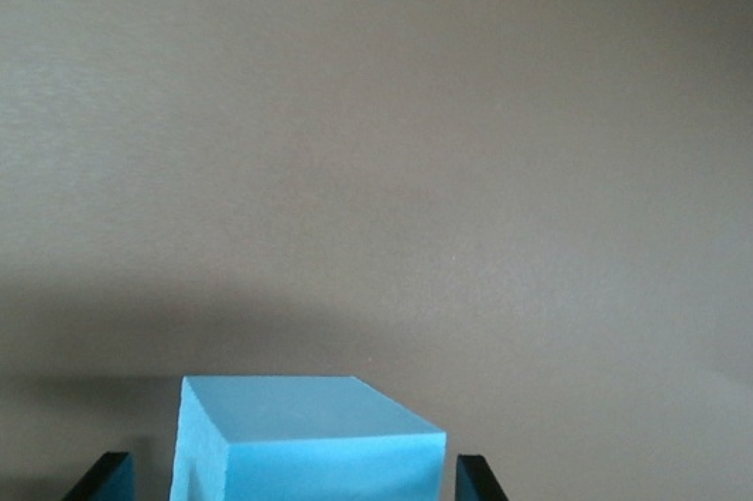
distance from fingertips to the blue block located at (305, 487)? Round it.
About 4 cm.
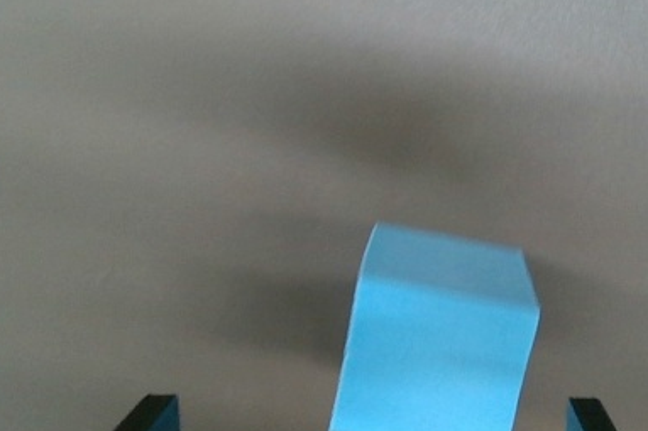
distance from fingertips to the blue block located at (432, 345)? Round it.
About 7 cm.
